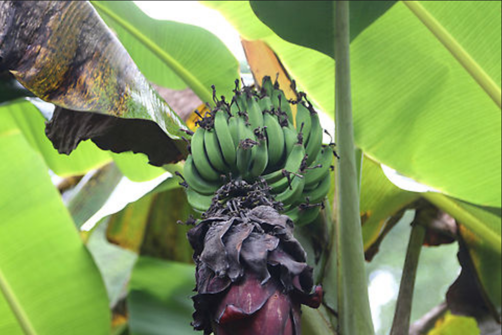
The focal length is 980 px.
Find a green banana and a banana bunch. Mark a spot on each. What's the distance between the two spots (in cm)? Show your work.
Green banana: at (243, 148), depth: about 180.0 cm
Banana bunch: at (261, 151), depth: about 182.6 cm
Difference in the image plane: about 3.3 cm
Depth difference = 182.6 - 180.0 = 2.6 cm
Straight-line distance = sqrt(difference in the image plane^2 + depth difference^2) = sqrt(3.3^2 + 2.6^2) = 4.2 cm
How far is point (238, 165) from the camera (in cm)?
183.4
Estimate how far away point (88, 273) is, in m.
2.317
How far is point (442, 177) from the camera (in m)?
2.563
